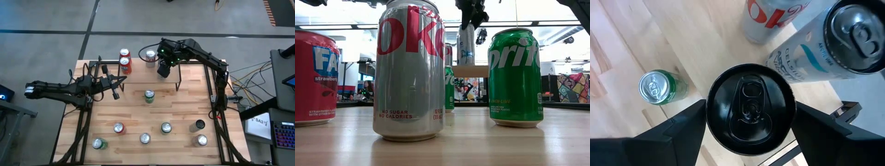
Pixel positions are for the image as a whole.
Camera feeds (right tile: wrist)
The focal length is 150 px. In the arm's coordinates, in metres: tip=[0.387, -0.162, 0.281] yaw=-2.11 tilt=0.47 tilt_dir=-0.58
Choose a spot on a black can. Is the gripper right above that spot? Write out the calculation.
Black can: pixel (748, 108)
Spot straight below the gripper: (750, 106)
Gap right in the picture ≈ -0.003 m
Gap up in the picture ≈ -0.001 m
Picture right, in the arm's axes = (cos(yaw), sin(yaw)) = (cos(-2.11), sin(-2.11)) = (-0.513, -0.858)
Picture up, in the arm's axes = (-sin(yaw), cos(yaw)) = (0.858, -0.513)
Move = gap right × picture right + gap up × picture up = -0.003 × (-0.513, -0.858) + (-0.001) × (0.858, -0.513) = (0.001, 0.003) m
Goal = tip + move = (0.387, -0.162) + (0.001, 0.003) = (0.388, -0.159) m
Length of the move = √(0.001² + 0.003²) = 0.003 m
Lined up (within 0.02 m)? 0.003 < 0.02, so yes
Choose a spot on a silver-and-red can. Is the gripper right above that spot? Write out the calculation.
Silver-and-red can: pixel (771, 18)
Spot straight below the gripper: (750, 106)
Gap right in the picture ≈ 0.029 m
Gap up in the picture ≈ 0.092 m
Picture right, in the arm's axes = (cos(yaw), sin(yaw)) = (cos(-2.11), sin(-2.11)) = (-0.513, -0.858)
Picture up, in the arm's axes = (-sin(yaw), cos(yaw)) = (0.858, -0.513)
Move = gap right × picture right + gap up × picture up = 0.029 × (-0.513, -0.858) + 0.092 × (0.858, -0.513) = (0.064, -0.072) m
Goal = tip + move = (0.387, -0.162) + (0.064, -0.072) = (0.451, -0.234) m
Length of the move = √(0.064² + (-0.072)²) = 0.096 m
Lined up (within 0.02 m)? 0.096 ≥ 0.02, so no
